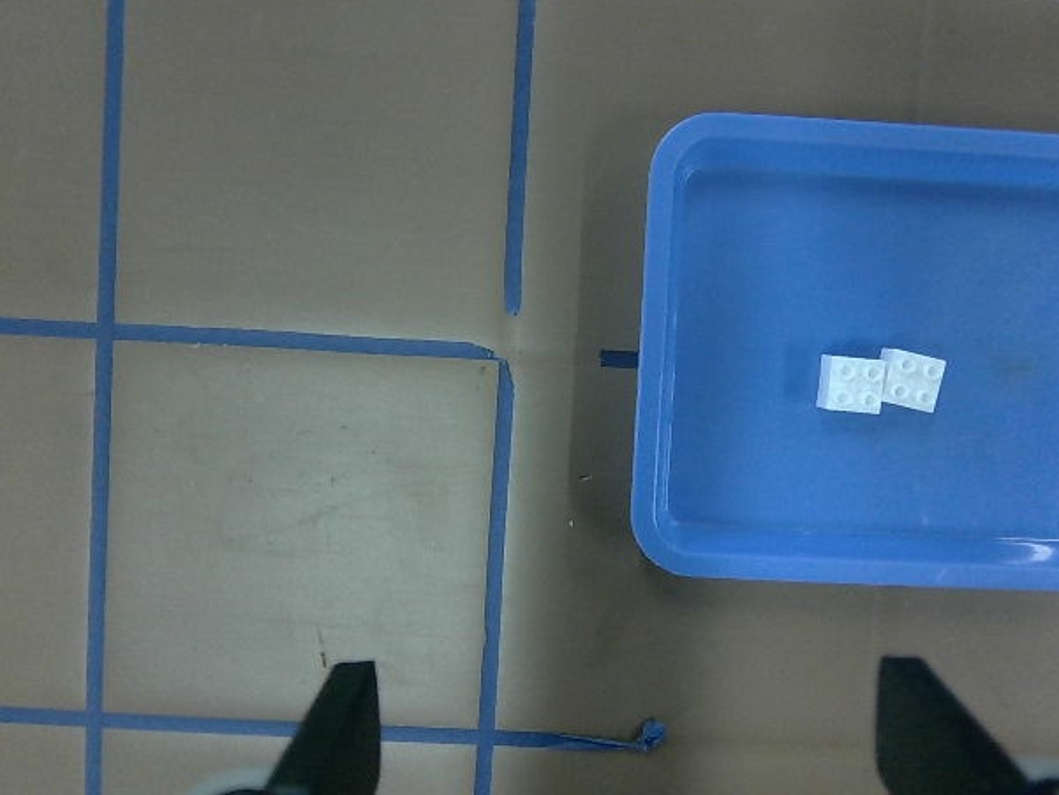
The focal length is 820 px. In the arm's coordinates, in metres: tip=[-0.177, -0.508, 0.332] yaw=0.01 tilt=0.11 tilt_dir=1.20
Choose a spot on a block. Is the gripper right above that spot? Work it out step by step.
Block: pixel (851, 381)
Where the gripper would land: (571, 461)
Error right in the image ~ 0.165 m
Error up in the image ~ 0.047 m
Image right, in the arm's axes = (cos(yaw), sin(yaw)) = (cos(0.01), sin(0.01)) = (1.000, 0.010)
Image up, in the arm's axes = (-sin(yaw), cos(yaw)) = (-0.010, 1.000)
Move = error right * image right + error up * image up = 0.165 * (1.000, 0.010) + 0.047 * (-0.010, 1.000) = (0.165, 0.049) m
Target = tip + move = (-0.177, -0.508) + (0.165, 0.049) = (-0.012, -0.459) m
Distance to move = sqrt(0.165**2 + 0.049**2) = 0.172 m
Lined up (within 0.02 m)? 0.172 >= 0.02, so no
